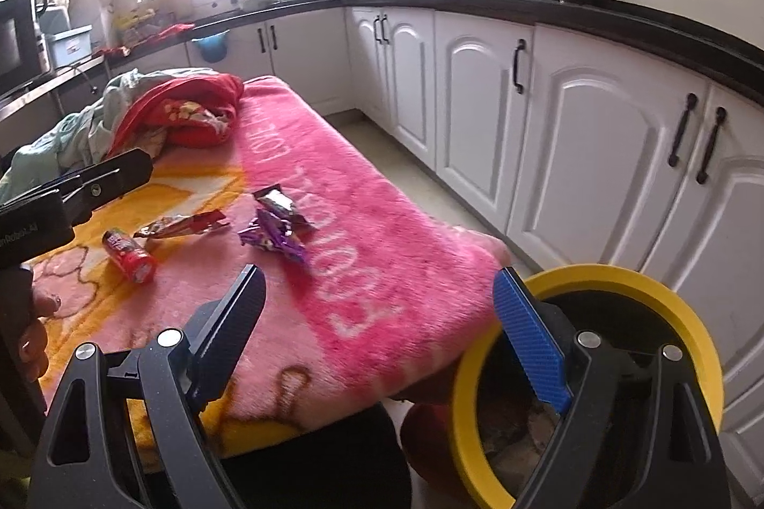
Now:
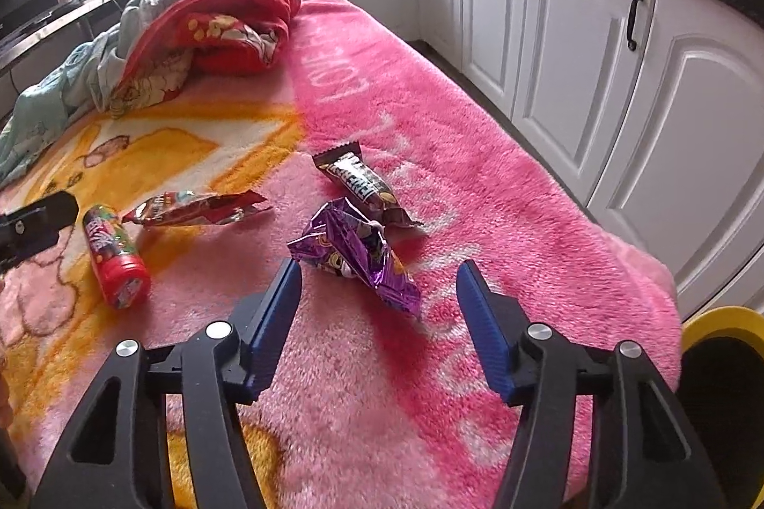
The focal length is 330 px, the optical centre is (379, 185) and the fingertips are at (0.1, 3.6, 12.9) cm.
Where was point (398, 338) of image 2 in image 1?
[297, 277]
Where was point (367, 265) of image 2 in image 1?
[280, 239]
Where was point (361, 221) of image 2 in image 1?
[278, 219]
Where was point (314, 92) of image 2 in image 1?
[254, 157]
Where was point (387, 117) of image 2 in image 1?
[300, 169]
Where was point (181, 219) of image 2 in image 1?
[174, 230]
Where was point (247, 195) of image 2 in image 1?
[215, 213]
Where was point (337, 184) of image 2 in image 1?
[267, 207]
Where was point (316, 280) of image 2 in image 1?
[253, 252]
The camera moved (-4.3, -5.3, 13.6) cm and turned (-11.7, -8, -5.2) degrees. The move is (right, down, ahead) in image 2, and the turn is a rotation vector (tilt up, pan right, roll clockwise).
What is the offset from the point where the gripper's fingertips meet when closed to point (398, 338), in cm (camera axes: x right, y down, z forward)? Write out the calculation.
In image 1: (297, 277)
Lens distortion: small
Without the rotation = (297, 277) rotated by (11.7, 8, 5.2) degrees = (342, 201)
Parallax in y = 201 - 338 = -137 px
Pixels from centre = 201 - 185 = 16 px
Depth = (focal length · move down - pixels from centre · move ahead) / parallax = (330 · (-5.3) - 16 · 13.6) / (-137) = (-1749 - 217.6) / (-137) = -1966.6 / (-137) = 14.4 cm
Right of the camera ≈ 0.9 cm
Down from the camera ≈ 7.2 cm
From the fingertips = (right, down, depth) - fingertips = (0.9, 7.2, 14.4) - (0.1, 3.6, 12.9) = (0.8, 3.6, 1.5) cm
Is that point where the fingertips would close? no
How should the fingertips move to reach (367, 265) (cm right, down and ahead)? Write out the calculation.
In image 1: (280, 239)
Lens distortion: small
Without the rotation = (280, 239) rotated by (11.7, 8, 5.2) degrees = (328, 164)
Parallax in y = 164 - 265 = -101 px
Pixels from centre = 164 - 185 = -21 px
Depth = (focal length · move down - pixels from centre · move ahead) / parallax = (330 · (-5.3) - (-21) · 13.6) / (-101) = (-1749 - (-285.6)) / (-101) = -1463.4 / (-101) = 14.5 cm
Right of the camera = (x - centre x) · depth / focal length = (367 - 379) · 14.5 / 330 = -0.5 cm
Down from the camera = (y - centre y) · depth / focal length = (265 - 185) · 14.5 / 330 = 3.5 cm
From the fingertips = (right, down, depth) - fingertips = (-0.5, 3.5, 14.5) - (0.1, 3.6, 12.9) = (-0.6, -0.1, 1.6) cm
Is that point where the fingertips would close? no
